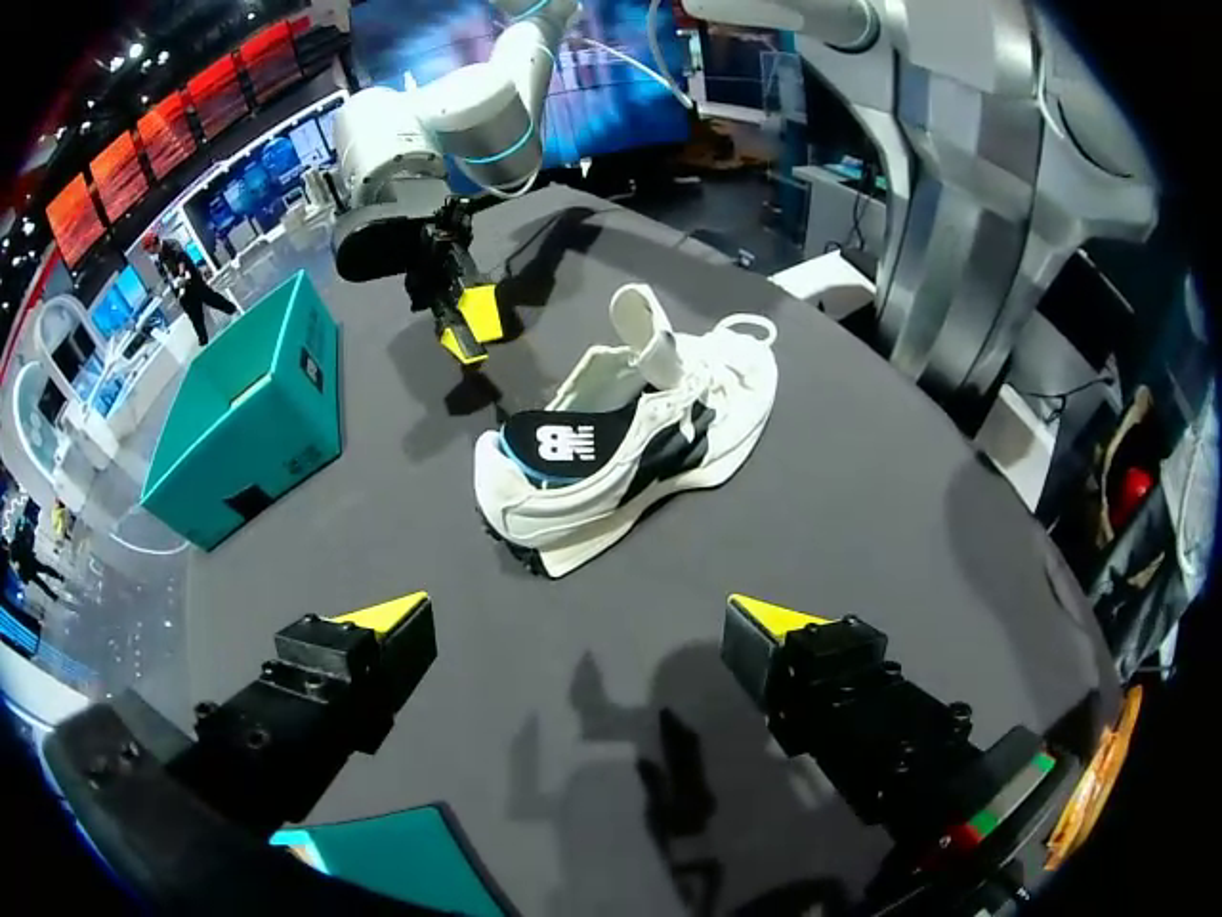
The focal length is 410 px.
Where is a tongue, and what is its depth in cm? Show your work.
Position in the image: (638, 316)
Endpoints: (622, 287), (675, 387)
Span in the image = sqrt((675 - 622)^2 + (387 - 287)^2) = 113 px
Physical span ≈ 7.3 cm
Distance = focal length * physical span / span in the image = 410 * 7.3 / 113 = 26.5 cm
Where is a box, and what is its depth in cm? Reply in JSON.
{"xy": [252, 425], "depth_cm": 32.4}
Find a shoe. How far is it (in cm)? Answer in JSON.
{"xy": [659, 415], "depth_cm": 25.8}
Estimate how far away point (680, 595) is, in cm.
28.4
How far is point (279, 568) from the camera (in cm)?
34.4
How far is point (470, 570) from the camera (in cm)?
32.0
